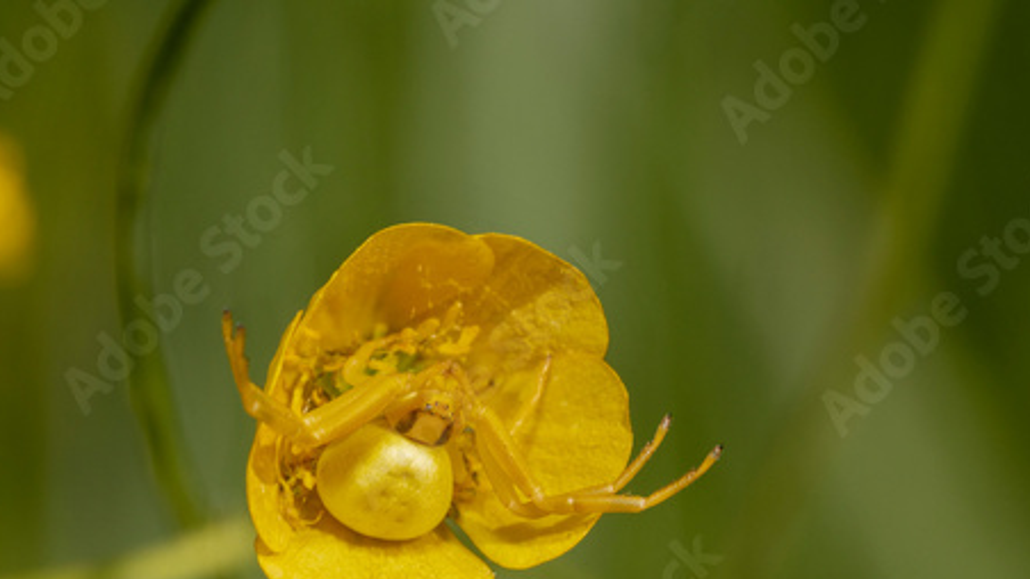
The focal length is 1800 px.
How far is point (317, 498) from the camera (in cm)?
7.8
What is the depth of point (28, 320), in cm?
10.1
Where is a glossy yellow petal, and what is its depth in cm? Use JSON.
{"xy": [379, 575], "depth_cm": 7.6}
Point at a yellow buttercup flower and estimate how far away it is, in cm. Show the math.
Pixel: (434, 425)
Edge pixels: (265, 571), (593, 292)
Apparent span = sqrt((593 - 265)^2 + (571 - 292)^2) = 431 px
Physical span ≈ 1.9 cm
Distance = focal length * physical span / apparent span = 1800 * 1.9 / 431 = 7.9 cm
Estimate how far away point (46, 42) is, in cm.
10.2
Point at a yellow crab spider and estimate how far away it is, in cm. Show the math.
Pixel: (413, 450)
Edge pixels: (244, 409), (687, 486)
Apparent span = sqrt((687 - 244)^2 + (486 - 409)^2) = 450 px
Physical span ≈ 1.9 cm
Distance = focal length * physical span / apparent span = 1800 * 1.9 / 450 = 7.6 cm
